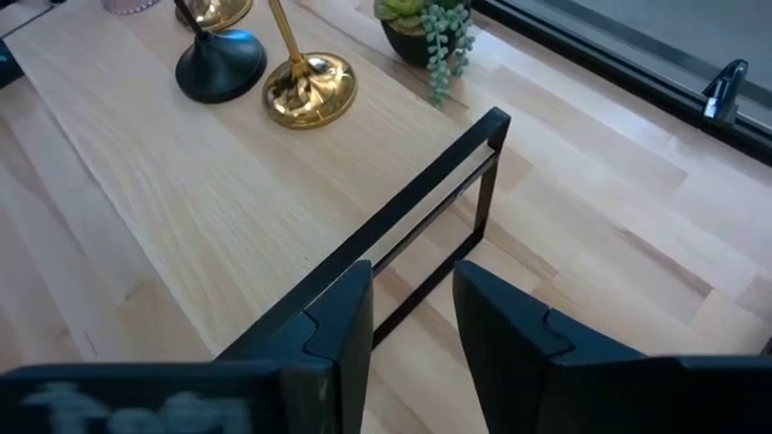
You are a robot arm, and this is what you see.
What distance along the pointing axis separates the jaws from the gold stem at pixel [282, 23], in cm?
15.9 cm

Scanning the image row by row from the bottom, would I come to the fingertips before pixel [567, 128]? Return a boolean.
true

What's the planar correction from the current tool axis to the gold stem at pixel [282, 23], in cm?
left: 7.1 cm; up: 8.0 cm

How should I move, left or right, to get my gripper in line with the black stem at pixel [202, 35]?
left

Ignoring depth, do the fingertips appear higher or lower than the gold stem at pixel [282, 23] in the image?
lower

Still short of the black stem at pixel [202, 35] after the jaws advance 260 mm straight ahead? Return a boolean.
false

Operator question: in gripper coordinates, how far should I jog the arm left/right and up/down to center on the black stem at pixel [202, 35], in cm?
left: 14.0 cm; up: 7.7 cm

